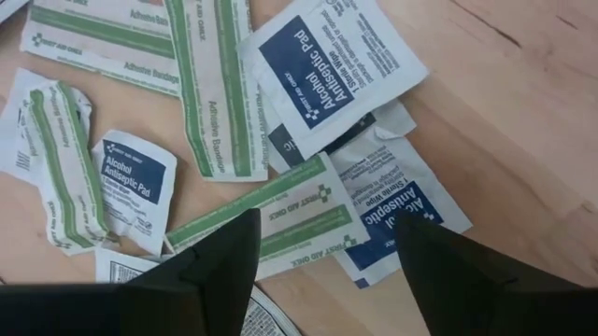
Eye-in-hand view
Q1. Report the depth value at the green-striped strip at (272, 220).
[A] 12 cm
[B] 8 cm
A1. A

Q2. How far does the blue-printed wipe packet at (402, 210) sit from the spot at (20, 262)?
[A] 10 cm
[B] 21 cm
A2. B

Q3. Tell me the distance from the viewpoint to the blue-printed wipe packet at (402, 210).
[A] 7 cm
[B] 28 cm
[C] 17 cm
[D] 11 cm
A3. D

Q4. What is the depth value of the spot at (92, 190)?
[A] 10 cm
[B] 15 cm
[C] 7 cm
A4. B

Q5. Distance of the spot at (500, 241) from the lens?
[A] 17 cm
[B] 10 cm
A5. B

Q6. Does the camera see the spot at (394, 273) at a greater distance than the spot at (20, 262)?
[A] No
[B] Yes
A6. A

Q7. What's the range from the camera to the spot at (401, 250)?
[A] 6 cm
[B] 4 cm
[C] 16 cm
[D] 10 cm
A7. D

